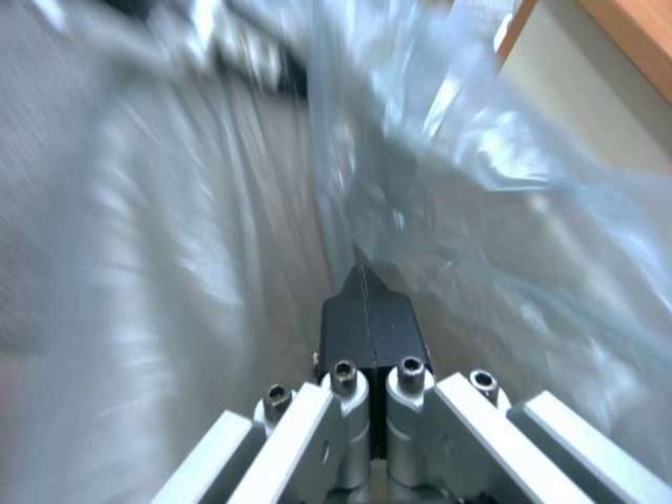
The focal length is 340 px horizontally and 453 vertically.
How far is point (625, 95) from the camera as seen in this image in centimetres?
22.7

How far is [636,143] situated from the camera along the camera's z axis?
225 millimetres

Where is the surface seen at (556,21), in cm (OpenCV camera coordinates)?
(17.2, -13.6, 26.2)

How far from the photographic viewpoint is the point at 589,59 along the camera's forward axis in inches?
9.67

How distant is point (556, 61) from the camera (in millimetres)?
267

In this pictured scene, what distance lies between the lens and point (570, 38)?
25.5cm

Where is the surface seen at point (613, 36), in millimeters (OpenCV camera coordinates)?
(180, -107, 220)

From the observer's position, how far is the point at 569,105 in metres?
0.263

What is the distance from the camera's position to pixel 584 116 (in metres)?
0.253

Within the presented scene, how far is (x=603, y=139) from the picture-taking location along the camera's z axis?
244 mm

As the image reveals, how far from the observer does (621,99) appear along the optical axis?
0.753 feet
